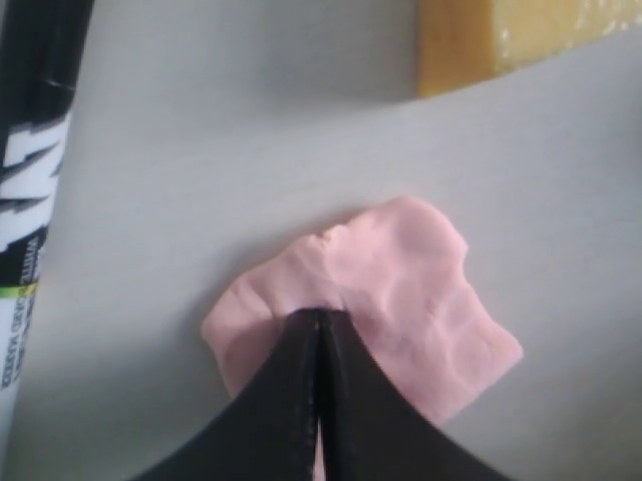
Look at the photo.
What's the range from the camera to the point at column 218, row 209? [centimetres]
approx. 11.3 cm

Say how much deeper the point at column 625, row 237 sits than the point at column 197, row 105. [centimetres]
approx. 2.3 cm

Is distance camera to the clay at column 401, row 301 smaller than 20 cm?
yep

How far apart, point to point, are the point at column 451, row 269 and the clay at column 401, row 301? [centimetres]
approx. 1.4 cm

